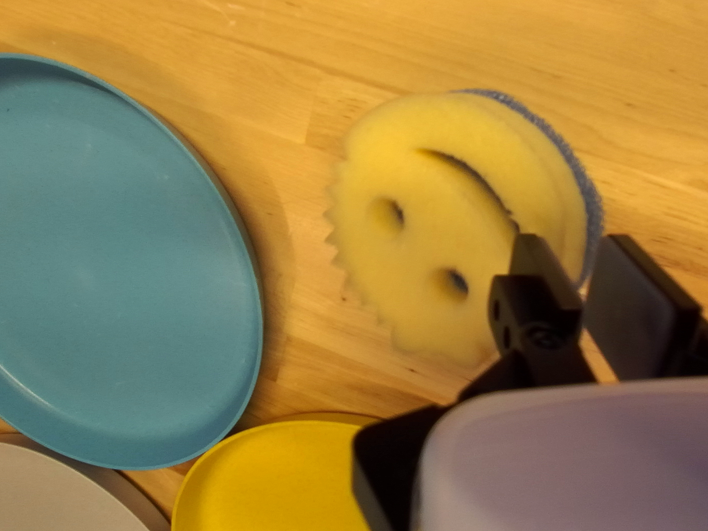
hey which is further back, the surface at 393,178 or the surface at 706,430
The surface at 393,178.
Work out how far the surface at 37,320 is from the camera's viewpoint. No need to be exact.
~14 in.
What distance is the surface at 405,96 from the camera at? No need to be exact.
~9 in.
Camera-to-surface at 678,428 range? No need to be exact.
~3 in.
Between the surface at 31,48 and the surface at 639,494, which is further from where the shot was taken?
The surface at 31,48.
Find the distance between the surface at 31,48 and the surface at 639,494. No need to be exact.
~13 in.
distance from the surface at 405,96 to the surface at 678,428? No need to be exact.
~8 in.
